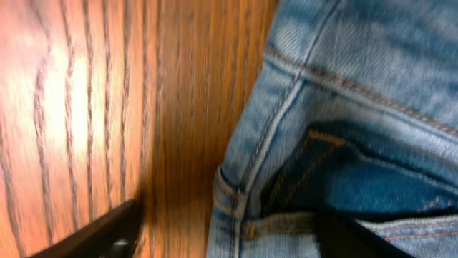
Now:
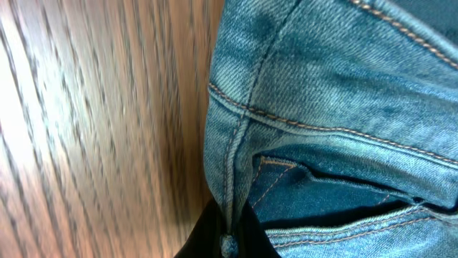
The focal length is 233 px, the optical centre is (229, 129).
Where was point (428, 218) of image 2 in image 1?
out of view
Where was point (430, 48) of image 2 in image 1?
out of view
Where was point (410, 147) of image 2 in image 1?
out of view
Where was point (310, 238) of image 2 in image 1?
out of view
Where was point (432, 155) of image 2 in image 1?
out of view
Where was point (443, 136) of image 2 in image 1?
out of view
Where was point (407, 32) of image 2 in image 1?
out of view
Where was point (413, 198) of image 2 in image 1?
out of view
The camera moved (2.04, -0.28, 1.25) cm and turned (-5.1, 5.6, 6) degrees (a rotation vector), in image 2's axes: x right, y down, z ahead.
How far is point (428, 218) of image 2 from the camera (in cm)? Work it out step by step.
Same point in image 1: out of view, so can't triangulate
Depth ≈ 12.7 cm
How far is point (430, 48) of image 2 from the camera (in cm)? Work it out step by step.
Same point in image 1: out of view, so can't triangulate
Depth ≈ 8.1 cm
